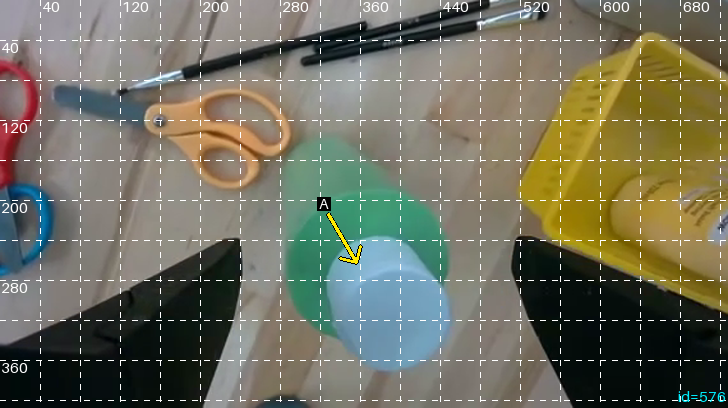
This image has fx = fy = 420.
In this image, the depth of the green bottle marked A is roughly 10.0 cm.
